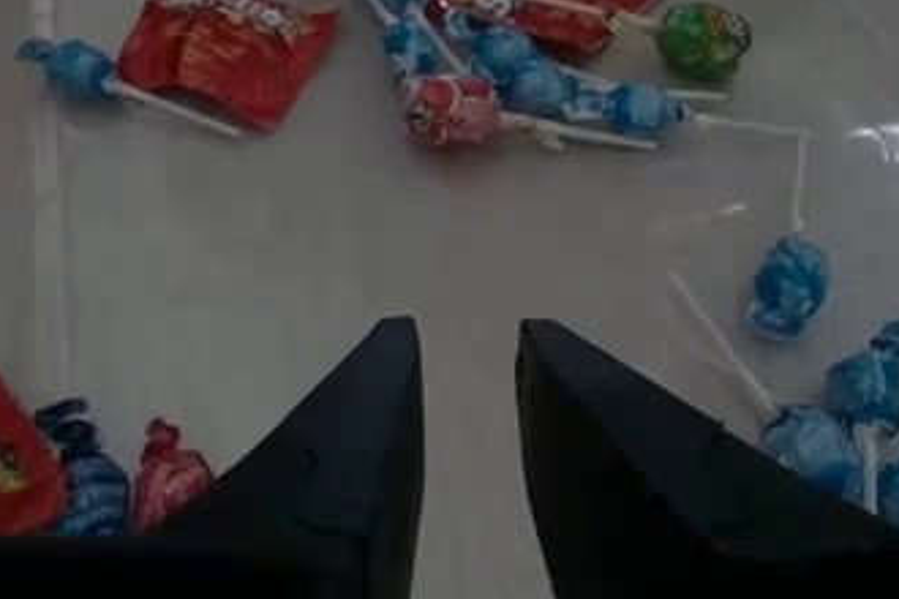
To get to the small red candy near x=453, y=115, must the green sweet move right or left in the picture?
left
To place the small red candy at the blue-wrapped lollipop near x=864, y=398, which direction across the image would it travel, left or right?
right
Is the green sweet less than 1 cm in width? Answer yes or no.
no
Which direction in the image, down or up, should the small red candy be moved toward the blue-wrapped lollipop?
down
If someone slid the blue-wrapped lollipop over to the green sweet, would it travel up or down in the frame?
up
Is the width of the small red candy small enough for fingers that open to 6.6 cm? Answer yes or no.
yes
